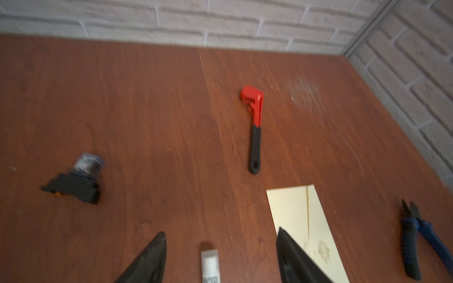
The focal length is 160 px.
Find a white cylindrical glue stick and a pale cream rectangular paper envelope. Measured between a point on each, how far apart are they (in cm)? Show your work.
White cylindrical glue stick: pixel (210, 255), depth ≈ 23.3 cm
Pale cream rectangular paper envelope: pixel (296, 208), depth ≈ 31.4 cm
Offset in the image plane ≈ 16.8 cm
Depth offset = 31.4 - 23.3 = 8.1 cm
Straight-line distance = √(offset in the image plane² + depth offset²) = √(16.8² + 8.1²) = 18.7 cm
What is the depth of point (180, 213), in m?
0.271
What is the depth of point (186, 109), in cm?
36.9
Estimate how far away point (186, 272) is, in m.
0.237
